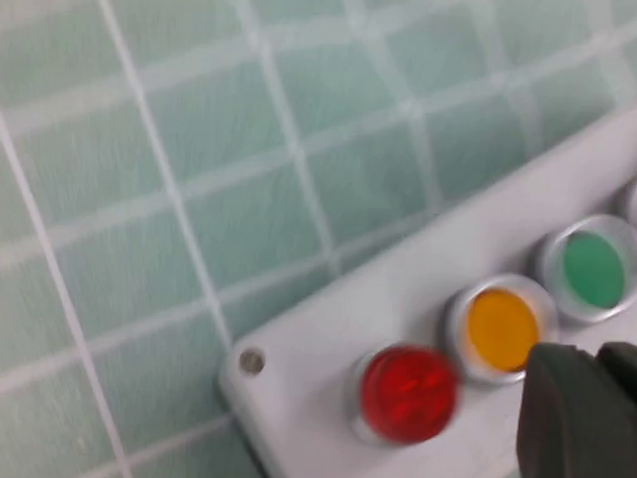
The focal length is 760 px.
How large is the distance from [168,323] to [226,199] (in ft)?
0.162

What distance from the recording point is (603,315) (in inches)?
8.52

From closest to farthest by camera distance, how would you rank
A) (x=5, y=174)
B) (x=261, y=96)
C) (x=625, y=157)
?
(x=625, y=157), (x=5, y=174), (x=261, y=96)

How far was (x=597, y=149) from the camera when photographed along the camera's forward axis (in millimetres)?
237

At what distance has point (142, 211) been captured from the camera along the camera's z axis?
26.9 centimetres

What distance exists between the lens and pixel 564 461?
8.7cm

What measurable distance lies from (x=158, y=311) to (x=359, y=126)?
0.335 feet

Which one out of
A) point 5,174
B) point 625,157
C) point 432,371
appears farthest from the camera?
point 5,174

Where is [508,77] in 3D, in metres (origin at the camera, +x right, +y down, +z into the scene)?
(0.075, -0.064, 0.306)

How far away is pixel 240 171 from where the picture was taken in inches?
10.95

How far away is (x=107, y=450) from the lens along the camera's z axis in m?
0.255

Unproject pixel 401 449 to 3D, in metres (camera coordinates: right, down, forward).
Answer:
(0.023, 0.057, 0.209)

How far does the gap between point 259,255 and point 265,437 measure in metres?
0.086

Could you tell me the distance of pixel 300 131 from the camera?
28.5 cm

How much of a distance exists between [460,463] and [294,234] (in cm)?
10.4

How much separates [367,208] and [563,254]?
87 millimetres

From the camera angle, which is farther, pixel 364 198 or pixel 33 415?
pixel 364 198

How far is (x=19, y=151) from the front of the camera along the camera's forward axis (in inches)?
10.40

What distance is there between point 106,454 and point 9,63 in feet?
0.459

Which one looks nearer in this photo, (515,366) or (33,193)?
(515,366)

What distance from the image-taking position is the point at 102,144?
27.0 cm

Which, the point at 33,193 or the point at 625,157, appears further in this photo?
the point at 33,193

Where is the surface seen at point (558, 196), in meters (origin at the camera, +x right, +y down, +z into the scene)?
(0.072, -0.013, 0.231)
